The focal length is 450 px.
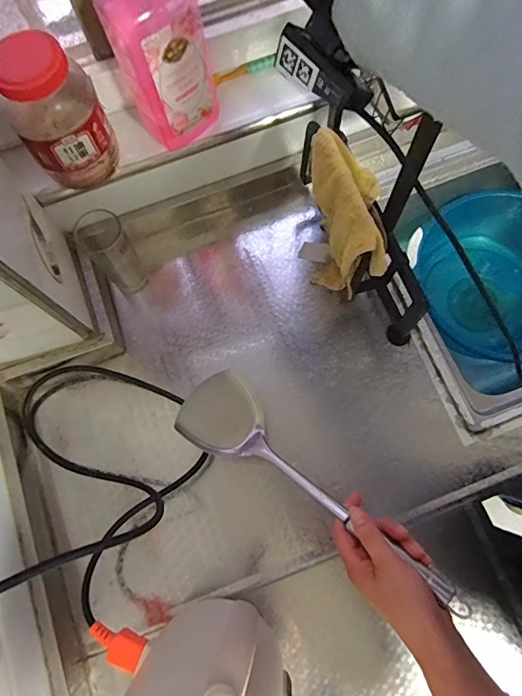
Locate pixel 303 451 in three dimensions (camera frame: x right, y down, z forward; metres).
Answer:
(0.082, 0.201, 0.878)

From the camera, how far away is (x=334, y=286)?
67.9cm

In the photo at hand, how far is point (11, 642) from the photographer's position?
482 millimetres

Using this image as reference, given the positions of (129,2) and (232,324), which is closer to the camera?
(129,2)

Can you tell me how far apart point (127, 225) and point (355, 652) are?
25.82 inches

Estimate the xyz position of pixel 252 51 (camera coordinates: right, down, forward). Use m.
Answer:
(-0.012, -0.437, 0.666)

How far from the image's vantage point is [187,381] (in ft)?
3.019

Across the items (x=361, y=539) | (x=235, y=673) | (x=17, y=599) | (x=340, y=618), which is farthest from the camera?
(x=340, y=618)

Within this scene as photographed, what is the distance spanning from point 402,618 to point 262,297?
66.2cm

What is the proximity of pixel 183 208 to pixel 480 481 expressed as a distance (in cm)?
58.3

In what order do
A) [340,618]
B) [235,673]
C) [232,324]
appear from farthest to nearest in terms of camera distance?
[232,324] > [340,618] > [235,673]

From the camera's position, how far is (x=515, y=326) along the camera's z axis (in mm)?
871

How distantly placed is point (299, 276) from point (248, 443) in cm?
49.7

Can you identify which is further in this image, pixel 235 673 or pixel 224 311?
pixel 224 311

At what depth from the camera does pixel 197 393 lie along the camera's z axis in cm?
54.0

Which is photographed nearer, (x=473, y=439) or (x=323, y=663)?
(x=323, y=663)

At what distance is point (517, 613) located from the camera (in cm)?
55.8

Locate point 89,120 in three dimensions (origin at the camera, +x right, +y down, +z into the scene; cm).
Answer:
(-19.2, -25.6, 50.9)

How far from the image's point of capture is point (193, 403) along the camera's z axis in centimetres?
53.5

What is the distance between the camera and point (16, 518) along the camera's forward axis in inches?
22.21

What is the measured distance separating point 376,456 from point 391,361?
294 millimetres

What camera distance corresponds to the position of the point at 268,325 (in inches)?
36.61

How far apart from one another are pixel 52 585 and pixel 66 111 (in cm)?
55.8
